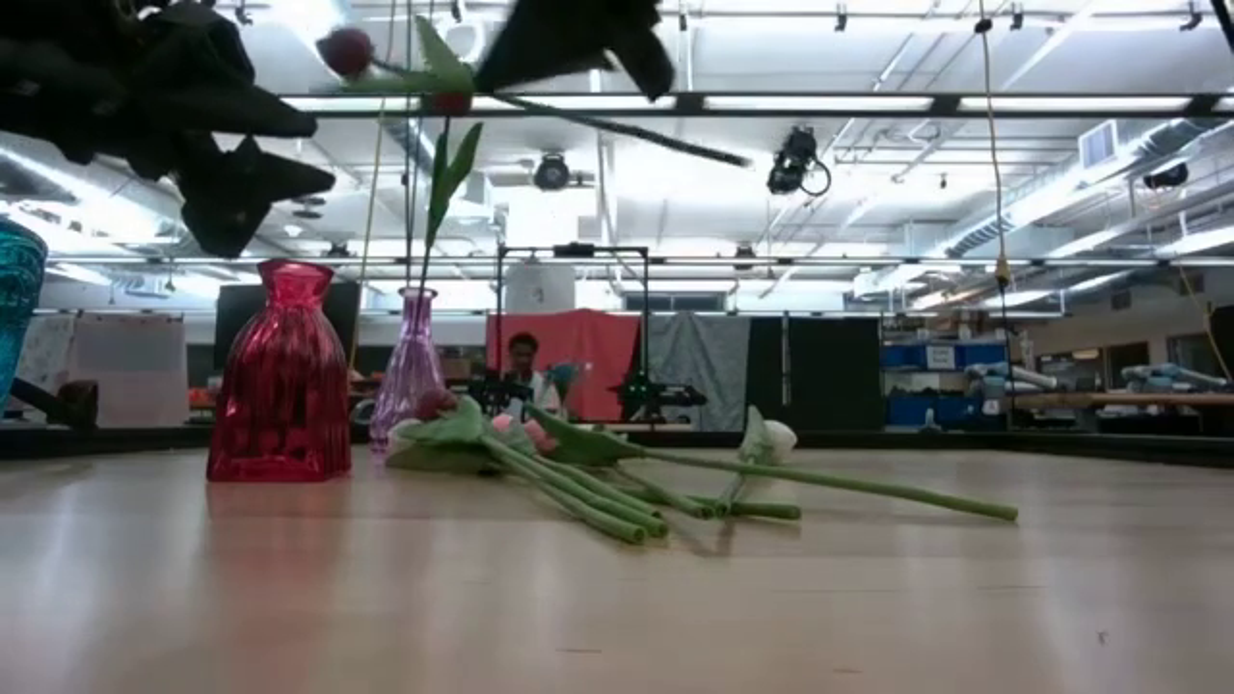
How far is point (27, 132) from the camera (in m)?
0.36
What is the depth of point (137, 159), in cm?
35.7
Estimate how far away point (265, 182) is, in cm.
38.2
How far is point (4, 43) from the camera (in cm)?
34.1
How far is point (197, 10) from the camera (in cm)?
38.1
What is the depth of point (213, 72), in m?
0.34
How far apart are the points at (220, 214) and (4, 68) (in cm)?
11.9
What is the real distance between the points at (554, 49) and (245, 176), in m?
0.21
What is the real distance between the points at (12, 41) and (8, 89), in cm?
2.9
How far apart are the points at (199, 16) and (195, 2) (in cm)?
1.5
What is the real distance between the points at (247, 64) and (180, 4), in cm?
4.5
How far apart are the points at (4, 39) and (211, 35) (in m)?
0.10
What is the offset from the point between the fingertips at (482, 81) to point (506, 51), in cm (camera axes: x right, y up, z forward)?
1.6, 1.0, -1.7
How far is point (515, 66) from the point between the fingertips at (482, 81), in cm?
2.7
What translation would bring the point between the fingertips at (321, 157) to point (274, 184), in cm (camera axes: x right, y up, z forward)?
-3.4, -1.3, 1.3
